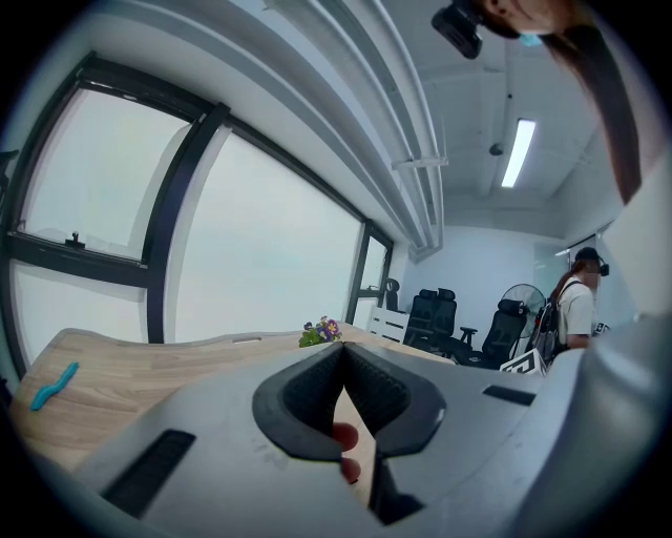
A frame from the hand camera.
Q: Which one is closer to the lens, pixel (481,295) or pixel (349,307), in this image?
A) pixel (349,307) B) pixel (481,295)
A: A
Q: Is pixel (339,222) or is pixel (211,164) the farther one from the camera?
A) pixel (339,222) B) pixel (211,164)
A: A
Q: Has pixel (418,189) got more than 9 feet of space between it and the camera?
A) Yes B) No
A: B
